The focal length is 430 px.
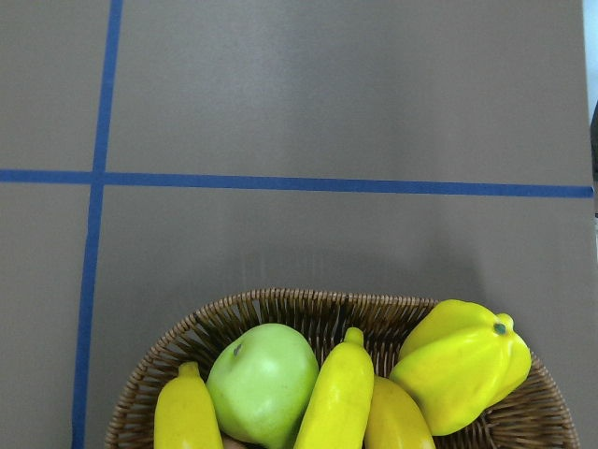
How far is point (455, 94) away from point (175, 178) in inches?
9.76

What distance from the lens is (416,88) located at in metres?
0.370

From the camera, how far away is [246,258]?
0.345 metres

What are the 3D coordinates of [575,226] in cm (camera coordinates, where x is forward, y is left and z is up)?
(35.5, -22.8, -0.3)

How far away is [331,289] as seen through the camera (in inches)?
13.49

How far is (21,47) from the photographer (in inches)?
14.44

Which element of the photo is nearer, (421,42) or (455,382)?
(455,382)

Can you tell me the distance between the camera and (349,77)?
37.0cm

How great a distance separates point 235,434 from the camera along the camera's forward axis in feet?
0.811

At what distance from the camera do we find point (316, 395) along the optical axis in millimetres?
245

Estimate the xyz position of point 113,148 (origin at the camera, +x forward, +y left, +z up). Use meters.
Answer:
(0.355, 0.153, 0.062)

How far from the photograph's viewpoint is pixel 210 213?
34.9 cm

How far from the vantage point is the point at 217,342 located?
0.996 feet

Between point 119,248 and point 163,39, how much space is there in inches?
7.16

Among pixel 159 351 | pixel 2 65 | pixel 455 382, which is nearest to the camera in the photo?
pixel 455 382

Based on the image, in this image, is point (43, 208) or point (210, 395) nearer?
point (210, 395)

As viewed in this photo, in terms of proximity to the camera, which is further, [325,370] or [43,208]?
[43,208]

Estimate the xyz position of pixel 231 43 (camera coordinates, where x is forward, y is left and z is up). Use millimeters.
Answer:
(372, 59, 155)

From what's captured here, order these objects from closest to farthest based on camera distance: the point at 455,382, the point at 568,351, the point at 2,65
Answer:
the point at 455,382 < the point at 568,351 < the point at 2,65

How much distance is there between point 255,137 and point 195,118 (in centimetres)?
5.3

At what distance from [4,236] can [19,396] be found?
0.408 ft

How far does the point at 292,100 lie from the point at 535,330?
0.271 m

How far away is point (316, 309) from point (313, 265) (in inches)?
1.99
